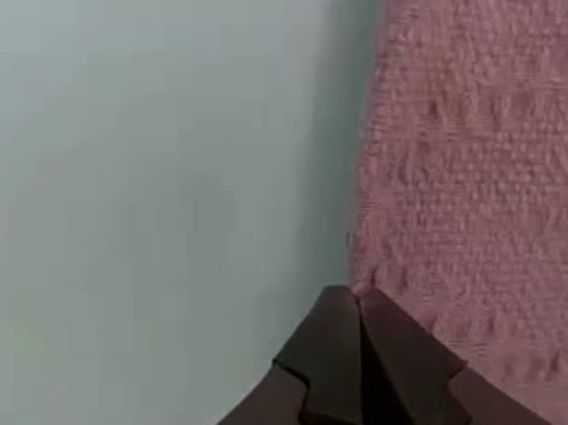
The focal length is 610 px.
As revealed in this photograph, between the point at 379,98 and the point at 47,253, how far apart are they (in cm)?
7.7

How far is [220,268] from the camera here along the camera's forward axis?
0.131 meters

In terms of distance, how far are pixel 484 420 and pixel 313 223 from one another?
2.89 inches

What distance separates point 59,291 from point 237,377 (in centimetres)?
4.3

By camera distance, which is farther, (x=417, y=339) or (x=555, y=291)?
(x=555, y=291)

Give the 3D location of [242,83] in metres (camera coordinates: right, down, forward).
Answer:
(-0.009, -0.027, 0.126)

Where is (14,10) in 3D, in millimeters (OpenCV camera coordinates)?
(-55, -41, 122)

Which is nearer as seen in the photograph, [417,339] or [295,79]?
[417,339]

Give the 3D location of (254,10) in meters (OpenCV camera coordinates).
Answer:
(-0.006, -0.042, 0.125)

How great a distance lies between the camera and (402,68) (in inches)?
4.81

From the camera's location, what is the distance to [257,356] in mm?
134

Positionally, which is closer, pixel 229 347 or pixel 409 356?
pixel 409 356

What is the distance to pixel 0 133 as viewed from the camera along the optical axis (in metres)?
0.125

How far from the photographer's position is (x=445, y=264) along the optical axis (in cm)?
12.8

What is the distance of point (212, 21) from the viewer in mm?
125

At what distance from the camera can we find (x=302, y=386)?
68 mm

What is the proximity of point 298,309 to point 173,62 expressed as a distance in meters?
0.059

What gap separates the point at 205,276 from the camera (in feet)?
0.430

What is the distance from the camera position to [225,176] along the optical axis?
12.9cm

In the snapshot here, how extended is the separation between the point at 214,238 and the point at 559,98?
0.256 feet
